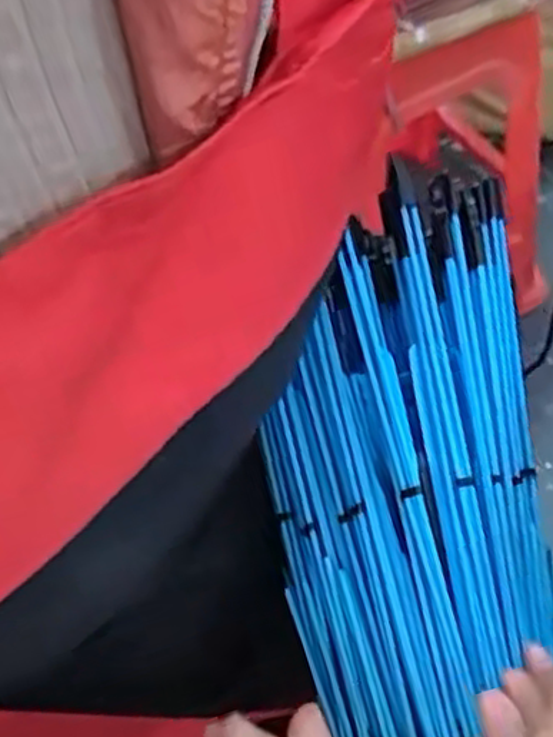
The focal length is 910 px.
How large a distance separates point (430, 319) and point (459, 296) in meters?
0.018

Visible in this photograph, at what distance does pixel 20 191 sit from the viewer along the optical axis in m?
0.221

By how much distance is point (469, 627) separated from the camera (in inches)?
12.03

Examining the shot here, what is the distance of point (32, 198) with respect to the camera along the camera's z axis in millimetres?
224

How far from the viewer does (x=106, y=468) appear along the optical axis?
0.250 metres

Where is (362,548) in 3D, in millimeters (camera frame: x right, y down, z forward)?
(33, 68, 335)

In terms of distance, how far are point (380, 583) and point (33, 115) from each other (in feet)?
0.648

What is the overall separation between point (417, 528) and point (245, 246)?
12.4 cm

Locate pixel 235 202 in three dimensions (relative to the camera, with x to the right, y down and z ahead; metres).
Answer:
(-0.010, -0.041, 0.246)

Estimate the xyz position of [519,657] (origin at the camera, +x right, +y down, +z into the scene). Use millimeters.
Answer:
(84, 99, 296)

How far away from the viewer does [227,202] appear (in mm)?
244

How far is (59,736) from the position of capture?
0.361m

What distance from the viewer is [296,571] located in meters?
0.359

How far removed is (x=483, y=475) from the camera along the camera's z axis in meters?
0.328

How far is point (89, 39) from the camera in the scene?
21.6 cm
